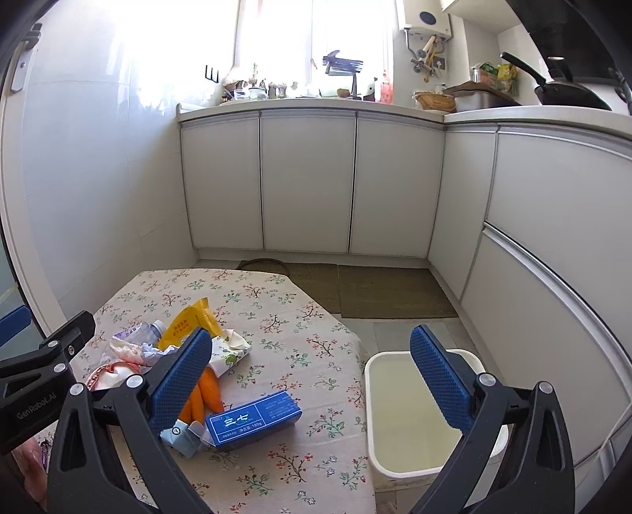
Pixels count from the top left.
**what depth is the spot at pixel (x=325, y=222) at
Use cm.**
It's about 108.6 centimeters away.

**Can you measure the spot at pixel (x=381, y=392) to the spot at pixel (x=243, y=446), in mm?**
248 millimeters or so.

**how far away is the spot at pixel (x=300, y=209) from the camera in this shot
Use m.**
Maybe 1.062 meters.

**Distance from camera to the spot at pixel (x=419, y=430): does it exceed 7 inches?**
Yes.

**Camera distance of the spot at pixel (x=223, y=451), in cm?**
21.6 centimeters or so.

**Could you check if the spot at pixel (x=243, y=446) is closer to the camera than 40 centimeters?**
Yes.

